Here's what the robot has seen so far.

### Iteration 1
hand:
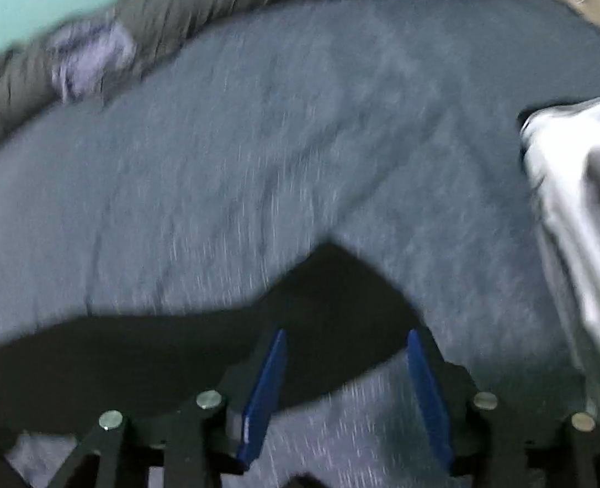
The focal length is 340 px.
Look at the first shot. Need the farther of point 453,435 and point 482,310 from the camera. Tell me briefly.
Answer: Farther: point 482,310

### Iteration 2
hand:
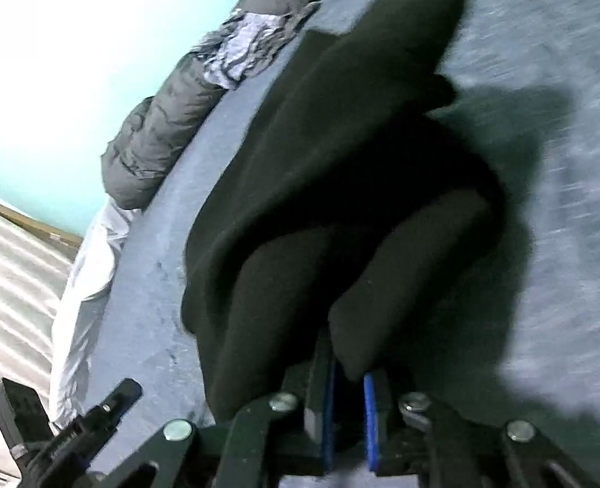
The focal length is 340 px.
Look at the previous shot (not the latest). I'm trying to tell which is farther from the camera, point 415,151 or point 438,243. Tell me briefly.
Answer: Probably point 415,151.
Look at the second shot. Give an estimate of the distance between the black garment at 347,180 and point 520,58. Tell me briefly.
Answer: 16.3 centimeters or so.
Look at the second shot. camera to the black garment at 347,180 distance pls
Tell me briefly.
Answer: Maybe 11.6 centimeters.
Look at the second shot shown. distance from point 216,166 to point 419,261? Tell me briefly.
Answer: About 53.4 centimeters.
